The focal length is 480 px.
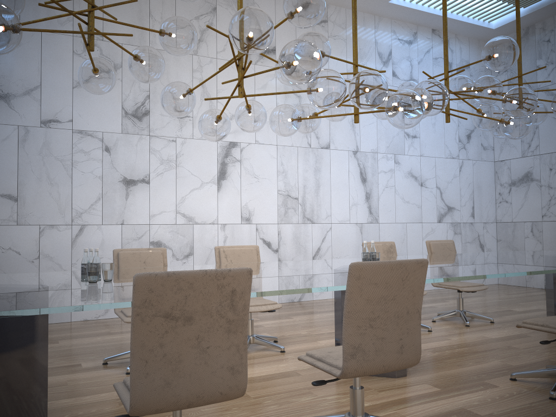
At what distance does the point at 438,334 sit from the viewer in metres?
5.23

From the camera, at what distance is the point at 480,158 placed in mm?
9732

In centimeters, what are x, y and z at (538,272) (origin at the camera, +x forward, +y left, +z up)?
(344, -186, -46)

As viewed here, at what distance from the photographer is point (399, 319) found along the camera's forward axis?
246 centimetres

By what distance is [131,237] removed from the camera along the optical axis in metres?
6.59

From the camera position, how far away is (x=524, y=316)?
618cm

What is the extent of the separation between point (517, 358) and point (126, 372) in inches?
132

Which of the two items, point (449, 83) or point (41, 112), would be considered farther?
point (41, 112)

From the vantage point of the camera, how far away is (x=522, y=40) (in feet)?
30.7

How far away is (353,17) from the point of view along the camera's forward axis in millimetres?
4095

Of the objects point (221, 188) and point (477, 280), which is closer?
point (221, 188)

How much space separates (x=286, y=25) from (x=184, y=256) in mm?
4053

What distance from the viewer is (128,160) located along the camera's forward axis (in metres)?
6.62

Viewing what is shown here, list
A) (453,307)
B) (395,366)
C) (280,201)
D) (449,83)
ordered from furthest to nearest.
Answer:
1. (280,201)
2. (453,307)
3. (449,83)
4. (395,366)

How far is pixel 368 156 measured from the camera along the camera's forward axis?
8.47 m

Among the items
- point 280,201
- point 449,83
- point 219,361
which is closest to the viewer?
point 219,361

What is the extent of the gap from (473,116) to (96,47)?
487 cm

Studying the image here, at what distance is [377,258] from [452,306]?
3.66 meters

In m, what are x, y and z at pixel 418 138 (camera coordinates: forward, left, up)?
(9.01, -2.64, 1.32)

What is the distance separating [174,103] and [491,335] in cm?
403

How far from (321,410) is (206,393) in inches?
51.9

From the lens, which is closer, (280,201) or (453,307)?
(453,307)

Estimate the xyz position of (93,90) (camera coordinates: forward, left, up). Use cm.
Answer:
(370, 141, 90)
